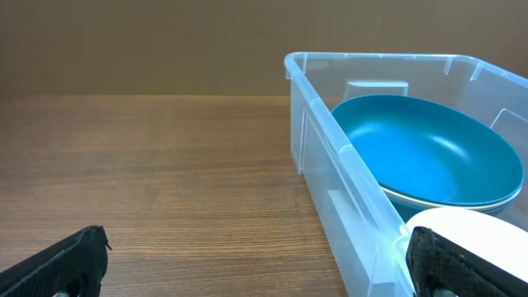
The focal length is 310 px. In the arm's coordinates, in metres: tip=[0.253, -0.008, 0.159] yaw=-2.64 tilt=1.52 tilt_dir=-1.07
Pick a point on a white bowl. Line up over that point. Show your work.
White bowl: pixel (519, 245)
Spot straight below the gripper: below the image
Offset right in the image ≈ 0.197 m
Offset up in the image ≈ 0.093 m
Image right, in the arm's axes = (cos(yaw), sin(yaw)) = (cos(-2.64), sin(-2.64)) = (-0.877, -0.481)
Image up, in the arm's axes = (-sin(yaw), cos(yaw)) = (0.481, -0.877)
Move = offset right * image right + offset up * image up = 0.197 * (-0.877, -0.481) + 0.093 * (0.481, -0.877) = (-0.128, -0.176) m
New position = tip + move = (0.253, -0.008) + (-0.128, -0.176) = (0.125, -0.184) m
Distance to move = sqrt((-0.128)^2 + (-0.176)^2) = 0.218 m
Lined up already (within 0.02 m)? 0.218 >= 0.02, so no
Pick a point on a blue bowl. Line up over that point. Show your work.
Blue bowl: pixel (428, 149)
Spot straight below the gripper: below the image
Offset right in the image ≈ 0.225 m
Offset up in the image ≈ 0.277 m
Image right, in the arm's axes = (cos(yaw), sin(yaw)) = (cos(-2.64), sin(-2.64)) = (-0.877, -0.481)
Image up, in the arm's axes = (-sin(yaw), cos(yaw)) = (0.481, -0.877)
Move = offset right * image right + offset up * image up = 0.225 * (-0.877, -0.481) + 0.277 * (0.481, -0.877) = (-0.064, -0.351) m
New position = tip + move = (0.253, -0.008) + (-0.064, -0.351) = (0.189, -0.359) m
Distance to move = sqrt((-0.064)^2 + (-0.351)^2) = 0.357 m
Lined up already (within 0.02 m)? 0.357 >= 0.02, so no
